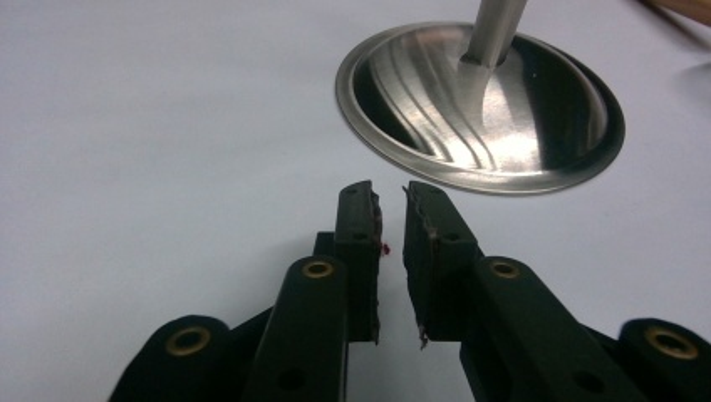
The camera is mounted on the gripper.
Query: So which is further, the spot at pixel column 190, row 82 or the spot at pixel column 411, row 148?
Result: the spot at pixel column 190, row 82
Query: What's the distance from my viewpoint to the spot at pixel column 265, row 193 (centimetres)?
Result: 14.6 cm
Query: Check whether the spot at pixel column 326, row 134 lies at a greater depth than the spot at pixel column 492, row 285.
Result: yes
Query: Which object, the spot at pixel column 633, row 118 or the spot at pixel column 406, row 337, has more distance to the camera?
Result: the spot at pixel column 633, row 118
Query: Distance between the spot at pixel column 326, row 134 and the spot at pixel column 492, row 285 please
In centimetres, please.
Result: 12.0 cm
Query: need distance the spot at pixel column 406, row 337 to the spot at pixel column 633, row 118
In centimetres, please.
Result: 16.8 cm
Query: What distance is there between the spot at pixel column 190, row 82 and the spot at pixel column 265, row 193 (centimetres)?
Result: 9.1 cm
